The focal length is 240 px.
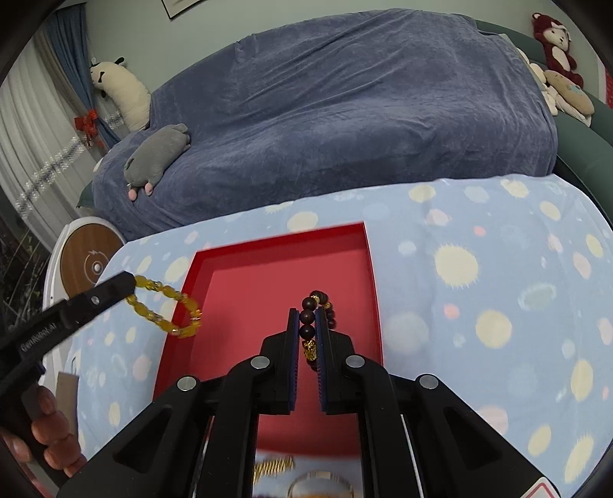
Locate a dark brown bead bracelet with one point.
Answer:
(307,316)

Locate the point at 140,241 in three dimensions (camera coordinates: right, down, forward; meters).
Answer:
(-0.455, -0.045, 0.531)

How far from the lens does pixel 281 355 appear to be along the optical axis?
0.081 metres

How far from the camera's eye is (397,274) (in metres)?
0.270

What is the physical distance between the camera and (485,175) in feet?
2.117

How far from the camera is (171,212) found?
0.911 meters

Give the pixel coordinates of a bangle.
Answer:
(322, 485)

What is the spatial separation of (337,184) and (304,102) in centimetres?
48.5

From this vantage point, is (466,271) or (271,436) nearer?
(271,436)

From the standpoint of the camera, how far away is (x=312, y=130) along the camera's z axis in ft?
2.439

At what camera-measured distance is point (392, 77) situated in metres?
0.767

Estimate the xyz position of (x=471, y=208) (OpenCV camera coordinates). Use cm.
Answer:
(25.0, -7.7, 29.7)

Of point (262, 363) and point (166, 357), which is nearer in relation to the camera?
point (262, 363)

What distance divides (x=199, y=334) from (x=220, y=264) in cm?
11.0

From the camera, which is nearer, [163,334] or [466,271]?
[466,271]

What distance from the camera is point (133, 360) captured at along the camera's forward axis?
0.947 ft

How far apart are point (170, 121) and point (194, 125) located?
0.223m

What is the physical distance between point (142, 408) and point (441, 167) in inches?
38.73

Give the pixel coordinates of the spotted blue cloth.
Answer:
(479, 276)

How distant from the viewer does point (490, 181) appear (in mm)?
319
